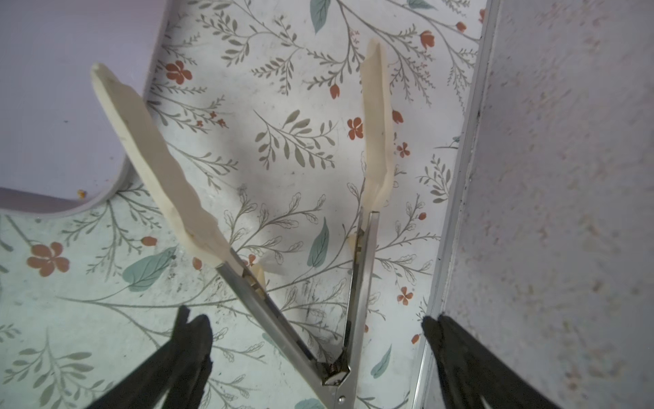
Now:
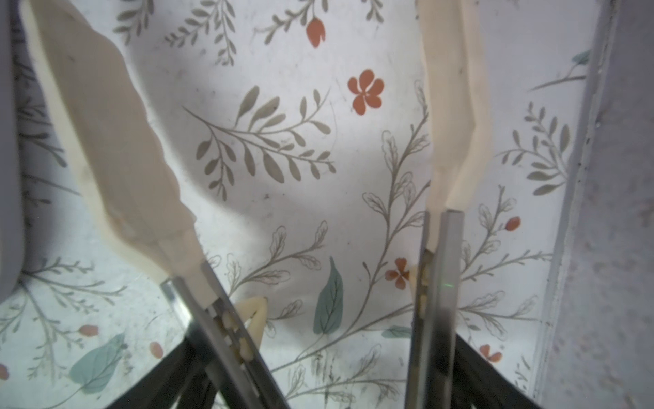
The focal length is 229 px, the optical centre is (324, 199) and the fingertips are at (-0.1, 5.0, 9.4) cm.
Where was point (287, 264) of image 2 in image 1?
[298, 217]
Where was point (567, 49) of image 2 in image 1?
[450, 133]
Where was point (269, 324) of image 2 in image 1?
[280, 255]
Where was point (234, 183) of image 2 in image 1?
[275, 161]
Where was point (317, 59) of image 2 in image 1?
[333, 105]
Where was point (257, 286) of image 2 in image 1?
[276, 228]
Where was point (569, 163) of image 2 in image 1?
[450, 189]
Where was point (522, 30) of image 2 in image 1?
[431, 118]
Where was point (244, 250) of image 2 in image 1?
[273, 203]
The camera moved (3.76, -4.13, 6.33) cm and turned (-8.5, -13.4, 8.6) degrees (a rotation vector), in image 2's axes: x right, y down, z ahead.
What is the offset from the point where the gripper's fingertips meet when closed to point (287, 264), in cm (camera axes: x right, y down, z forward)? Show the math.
Same point in image 1: (298, 217)
Lens distortion: small
Corrected for the turn = (298, 217) rotated by (8.5, 13.4, -8.6) degrees = (352, 183)
Shift in y = 183 - 264 = -81 px
Pixels from centre = 183 - 199 = -16 px
Depth = (focal length · move down - pixels from centre · move ahead) / shift = (229 · (-4.13) - (-16) · 6.33) / (-81) = (-945.77 - (-101.28)) / (-81) = -844.49 / (-81) = 10.4 cm
Right of the camera ≈ -1.7 cm
Down from the camera ≈ 2.8 cm
Offset = (right, down, depth) - fingertips = (-1.7, 2.8, 10.4) - (-0.1, 5.0, 9.4) = (-1.6, -2.2, 1.0) cm
Between the fingers? no
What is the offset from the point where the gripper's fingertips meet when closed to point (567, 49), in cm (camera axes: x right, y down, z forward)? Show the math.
Same point in image 1: (450, 133)
Lens distortion: small
Corrected for the turn = (450, 133) rotated by (8.5, 13.4, -8.6) degrees = (527, 50)
Shift in x = 527 - 567 = -40 px
Pixels from centre = 527 - 324 = 203 px
Depth = (focal length · move right - pixels from centre · move ahead) / shift = (229 · 3.76 - 203 · 6.33) / (-40) = (861.04 - 1284.99) / (-40) = -423.95 / (-40) = 10.6 cm
Right of the camera ≈ 11.3 cm
Down from the camera ≈ -6.5 cm
Offset = (right, down, depth) - fingertips = (11.3, -6.5, 10.6) - (-0.1, 5.0, 9.4) = (11.4, -11.5, 1.2) cm
Between the fingers? no
